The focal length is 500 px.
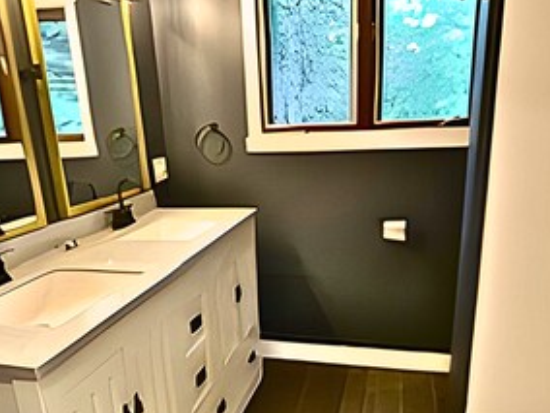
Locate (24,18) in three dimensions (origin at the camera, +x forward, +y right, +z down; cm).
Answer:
(186, -89, -65)

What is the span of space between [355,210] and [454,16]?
3.20 feet

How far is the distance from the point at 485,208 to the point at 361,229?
3.62 feet

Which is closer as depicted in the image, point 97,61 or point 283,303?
point 97,61

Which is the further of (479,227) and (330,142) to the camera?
(330,142)

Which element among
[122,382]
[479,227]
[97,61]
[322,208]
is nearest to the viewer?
[122,382]

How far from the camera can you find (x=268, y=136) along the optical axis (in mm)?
2660

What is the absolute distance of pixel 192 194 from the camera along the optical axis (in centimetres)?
285

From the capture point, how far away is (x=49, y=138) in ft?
6.27

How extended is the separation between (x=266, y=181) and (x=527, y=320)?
1.52 meters

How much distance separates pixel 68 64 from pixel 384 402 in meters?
2.07

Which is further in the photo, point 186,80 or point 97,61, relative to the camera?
point 186,80

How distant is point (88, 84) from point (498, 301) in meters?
1.81

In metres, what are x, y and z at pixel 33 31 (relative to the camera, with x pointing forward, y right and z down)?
(1.88, -0.87, -0.61)

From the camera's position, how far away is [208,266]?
1930mm

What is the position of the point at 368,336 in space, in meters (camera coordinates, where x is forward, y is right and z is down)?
(2.75, 0.52, 0.74)

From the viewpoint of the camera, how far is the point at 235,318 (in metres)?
2.21

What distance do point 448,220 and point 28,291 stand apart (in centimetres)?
191

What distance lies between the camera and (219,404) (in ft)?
6.58

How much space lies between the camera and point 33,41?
6.17ft

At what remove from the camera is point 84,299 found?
5.09ft

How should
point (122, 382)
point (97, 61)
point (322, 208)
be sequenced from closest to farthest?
point (122, 382) → point (97, 61) → point (322, 208)

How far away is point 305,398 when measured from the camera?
8.01 feet
